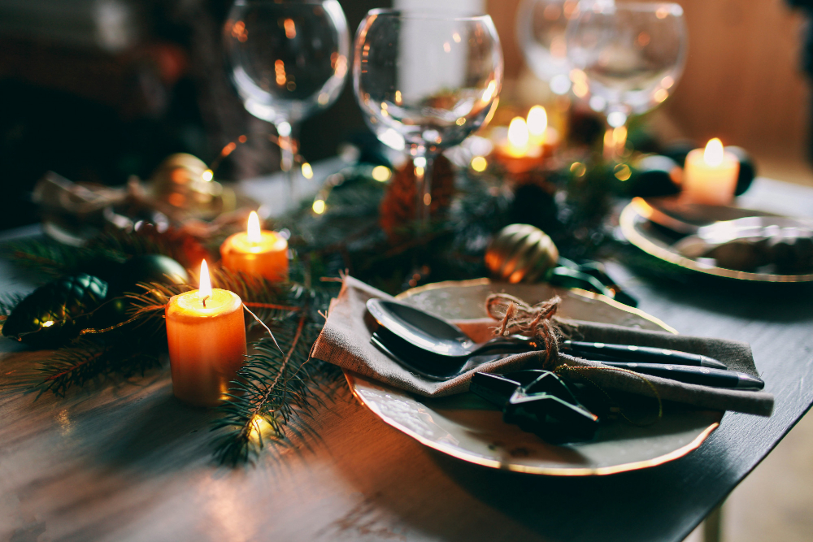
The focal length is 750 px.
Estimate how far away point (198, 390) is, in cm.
43.9
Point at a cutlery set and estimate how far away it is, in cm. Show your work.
Pixel: (467, 354)
Edges: (373, 335), (763, 383)
Size in pixels = √((763 - 373)² + (383 - 335)²) = 393 px
True size ≈ 23.3 cm
Distance from the camera = focal length · true size / size in pixels = 750 · 23.3 / 393 = 44.5 cm
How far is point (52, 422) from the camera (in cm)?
43.0
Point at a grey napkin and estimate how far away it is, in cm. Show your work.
Pixel: (379, 367)
Edges: (320, 335), (772, 396)
Size in pixels = √((772 - 320)² + (396 - 335)²) = 456 px
True size ≈ 25.8 cm
Distance from the camera = focal length · true size / size in pixels = 750 · 25.8 / 456 = 42.4 cm
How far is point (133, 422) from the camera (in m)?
0.431
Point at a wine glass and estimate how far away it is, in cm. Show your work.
Pixel: (426, 84)
Edges: (419, 230), (428, 12)
Size in pixels = √((428 - 419)² + (230 - 12)²) = 218 px
True size ≈ 15.9 cm
Distance from the camera = focal length · true size / size in pixels = 750 · 15.9 / 218 = 54.7 cm
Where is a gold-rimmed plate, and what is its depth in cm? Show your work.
Pixel: (508, 441)
Edges: (345, 373), (706, 435)
Size in pixels = √((706 - 345)² + (435 - 373)²) = 366 px
True size ≈ 19.0 cm
Distance from the camera = focal length · true size / size in pixels = 750 · 19.0 / 366 = 38.9 cm
